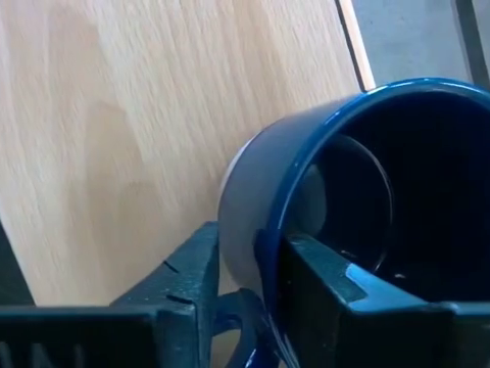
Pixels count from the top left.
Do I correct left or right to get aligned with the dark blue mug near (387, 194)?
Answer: Right.
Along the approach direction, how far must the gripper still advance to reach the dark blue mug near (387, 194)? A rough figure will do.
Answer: Roughly 2 in.
